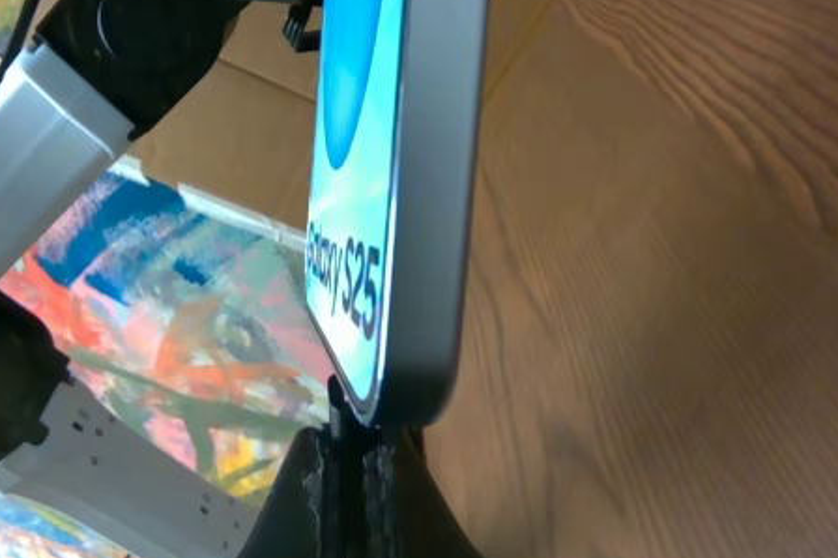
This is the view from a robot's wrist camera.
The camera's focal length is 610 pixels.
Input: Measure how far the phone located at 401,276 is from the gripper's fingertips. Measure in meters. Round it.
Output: It's 0.05 m.
